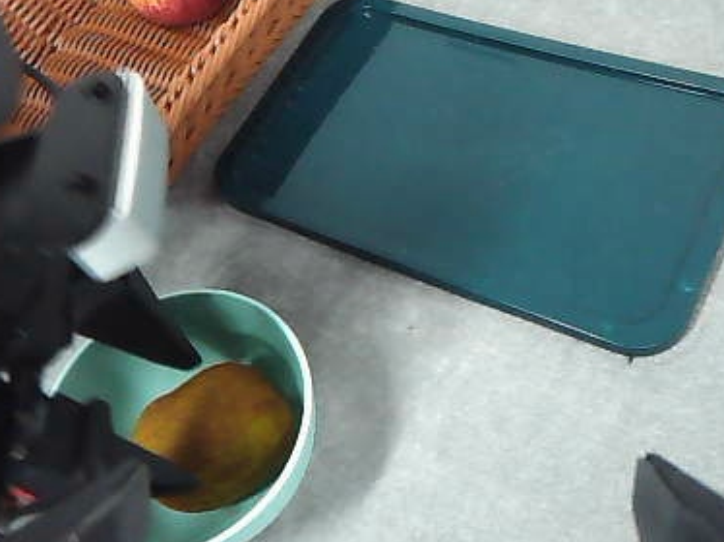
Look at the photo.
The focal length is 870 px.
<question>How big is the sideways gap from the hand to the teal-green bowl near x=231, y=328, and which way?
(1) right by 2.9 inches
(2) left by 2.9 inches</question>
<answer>2</answer>
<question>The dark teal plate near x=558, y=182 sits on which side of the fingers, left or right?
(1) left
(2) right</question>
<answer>2</answer>
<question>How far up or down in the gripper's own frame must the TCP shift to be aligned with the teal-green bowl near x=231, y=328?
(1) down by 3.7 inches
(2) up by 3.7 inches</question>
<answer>1</answer>
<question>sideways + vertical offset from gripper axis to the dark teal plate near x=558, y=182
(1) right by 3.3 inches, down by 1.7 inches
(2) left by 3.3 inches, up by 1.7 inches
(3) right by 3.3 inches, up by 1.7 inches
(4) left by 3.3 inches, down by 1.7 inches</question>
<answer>1</answer>
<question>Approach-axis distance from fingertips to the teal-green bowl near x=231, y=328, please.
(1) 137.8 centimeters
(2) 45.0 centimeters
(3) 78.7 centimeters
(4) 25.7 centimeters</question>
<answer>4</answer>
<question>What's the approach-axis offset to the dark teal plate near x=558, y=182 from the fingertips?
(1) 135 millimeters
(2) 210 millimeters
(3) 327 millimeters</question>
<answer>3</answer>
